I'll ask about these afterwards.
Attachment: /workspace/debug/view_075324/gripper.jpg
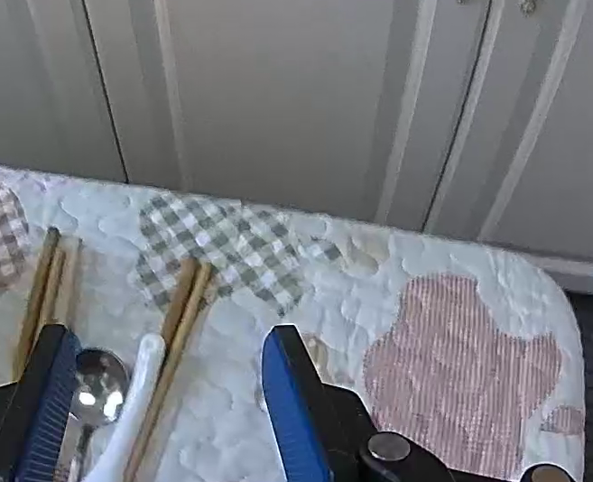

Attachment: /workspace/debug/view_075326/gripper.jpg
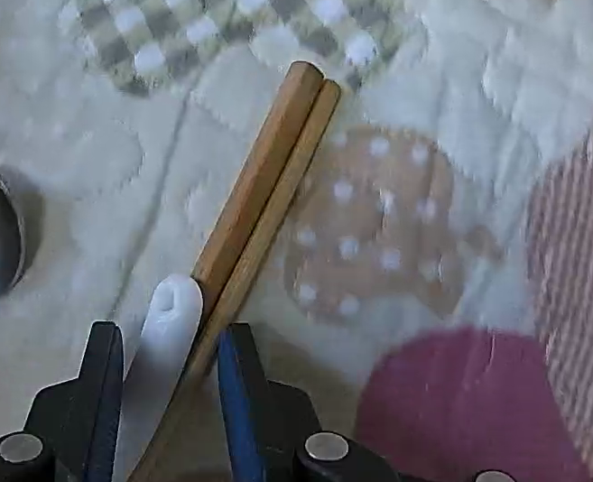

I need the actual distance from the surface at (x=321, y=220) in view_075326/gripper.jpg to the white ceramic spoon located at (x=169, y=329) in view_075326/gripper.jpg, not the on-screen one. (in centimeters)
Around 4.4 cm, point to point.
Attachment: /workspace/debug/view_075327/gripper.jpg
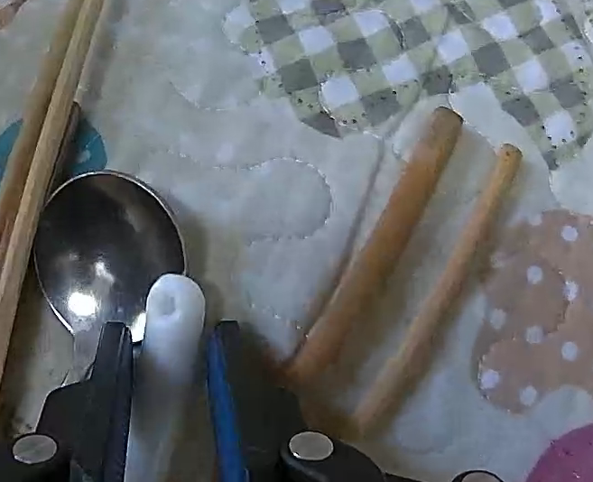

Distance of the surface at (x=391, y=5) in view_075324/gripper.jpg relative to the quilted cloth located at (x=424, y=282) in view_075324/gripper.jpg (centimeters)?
My estimate is 32.1 cm.
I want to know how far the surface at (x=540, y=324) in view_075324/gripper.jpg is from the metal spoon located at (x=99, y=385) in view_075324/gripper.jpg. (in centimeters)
Close to 25.9 cm.
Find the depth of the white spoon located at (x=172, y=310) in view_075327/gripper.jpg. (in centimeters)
I'd estimate 11.5 cm.
